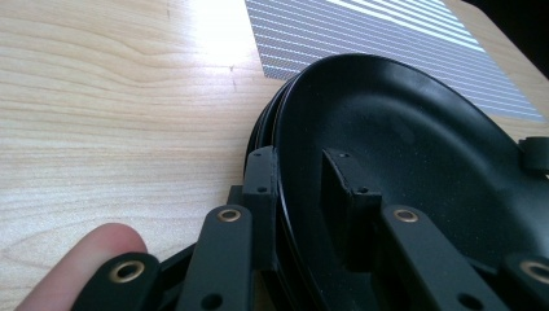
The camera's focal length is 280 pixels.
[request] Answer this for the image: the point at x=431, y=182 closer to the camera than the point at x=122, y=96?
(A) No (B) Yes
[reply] A
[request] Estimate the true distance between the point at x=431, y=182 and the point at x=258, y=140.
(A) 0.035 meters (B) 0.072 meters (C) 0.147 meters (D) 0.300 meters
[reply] C
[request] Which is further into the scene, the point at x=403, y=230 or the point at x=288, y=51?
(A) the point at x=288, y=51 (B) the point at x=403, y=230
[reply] A
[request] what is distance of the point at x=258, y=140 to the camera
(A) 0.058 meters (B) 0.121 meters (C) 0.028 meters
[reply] B
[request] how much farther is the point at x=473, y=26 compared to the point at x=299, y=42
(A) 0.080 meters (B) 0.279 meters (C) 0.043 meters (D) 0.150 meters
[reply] B
